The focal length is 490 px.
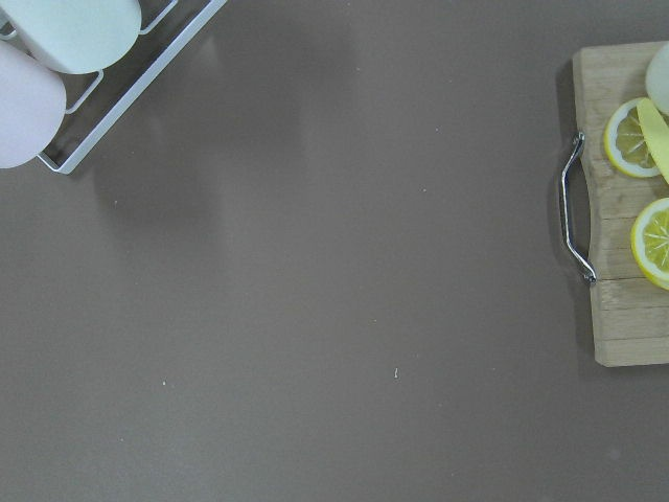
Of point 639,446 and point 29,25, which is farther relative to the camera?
point 639,446

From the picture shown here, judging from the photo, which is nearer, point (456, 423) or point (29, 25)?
point (29, 25)

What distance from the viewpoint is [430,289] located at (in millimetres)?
383

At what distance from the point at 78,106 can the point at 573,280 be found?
421 millimetres

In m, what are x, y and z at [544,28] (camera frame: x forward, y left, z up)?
(0.378, -0.163, 0.176)

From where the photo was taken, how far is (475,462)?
381 mm

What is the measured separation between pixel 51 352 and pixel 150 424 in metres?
0.101

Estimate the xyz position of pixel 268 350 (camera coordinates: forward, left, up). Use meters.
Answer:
(0.391, 0.054, -0.078)

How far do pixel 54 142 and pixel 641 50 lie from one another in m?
0.465

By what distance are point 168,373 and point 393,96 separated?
11.30 inches

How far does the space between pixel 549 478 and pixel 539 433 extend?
0.117 ft

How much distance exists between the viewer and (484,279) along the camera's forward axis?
38.1cm

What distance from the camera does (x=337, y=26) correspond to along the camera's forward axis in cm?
38.8

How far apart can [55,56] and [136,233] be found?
14.5 centimetres

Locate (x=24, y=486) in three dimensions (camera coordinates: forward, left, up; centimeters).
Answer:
(40.3, 25.9, -19.5)

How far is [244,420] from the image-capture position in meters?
0.392

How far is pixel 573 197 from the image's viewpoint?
1.233 ft

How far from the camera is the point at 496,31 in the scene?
0.380 metres

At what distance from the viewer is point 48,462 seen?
1.317ft

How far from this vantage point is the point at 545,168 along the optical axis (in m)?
0.378
